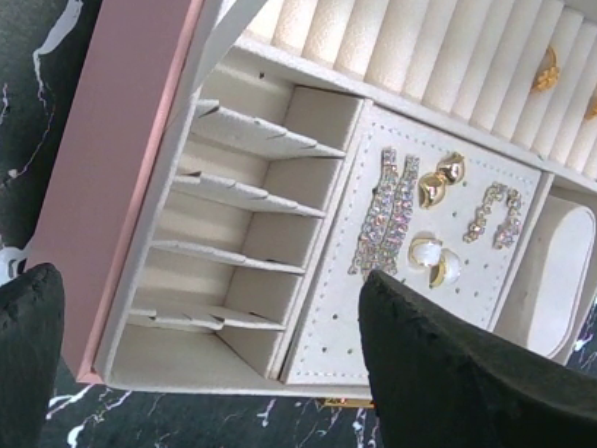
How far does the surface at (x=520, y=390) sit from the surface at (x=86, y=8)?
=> About 195 millimeters, straight-line.
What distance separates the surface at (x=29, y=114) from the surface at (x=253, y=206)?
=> I'd say 87 millimeters.
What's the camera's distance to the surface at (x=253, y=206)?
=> Approximately 214 millimeters.
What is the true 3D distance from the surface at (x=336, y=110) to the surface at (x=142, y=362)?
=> It's about 99 millimeters.
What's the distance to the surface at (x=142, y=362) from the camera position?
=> 181 millimeters.
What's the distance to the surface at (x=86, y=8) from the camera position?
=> Estimated at 215 millimeters.
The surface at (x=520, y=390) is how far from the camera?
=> Depth: 81 millimeters.
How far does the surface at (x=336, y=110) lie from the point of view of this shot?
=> The camera is 206 millimeters from the surface at (x=336, y=110).
